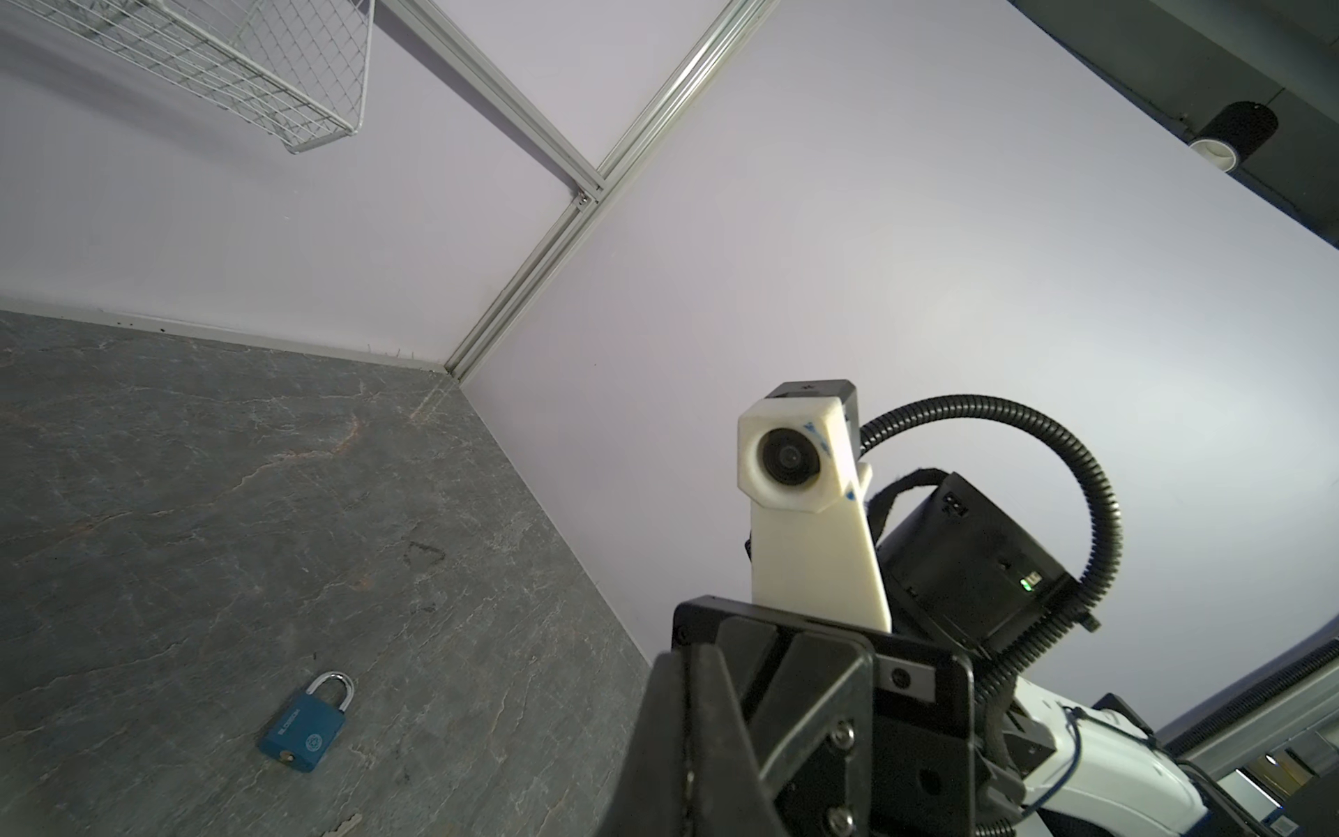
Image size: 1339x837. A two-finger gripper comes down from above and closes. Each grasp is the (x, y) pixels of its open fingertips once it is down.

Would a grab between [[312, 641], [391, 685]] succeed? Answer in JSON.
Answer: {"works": false, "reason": "misses"}

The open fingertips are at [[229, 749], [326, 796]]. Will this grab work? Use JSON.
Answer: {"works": false, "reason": "slips"}

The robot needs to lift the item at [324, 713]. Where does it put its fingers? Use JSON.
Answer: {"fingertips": [[278, 694], [353, 736]]}

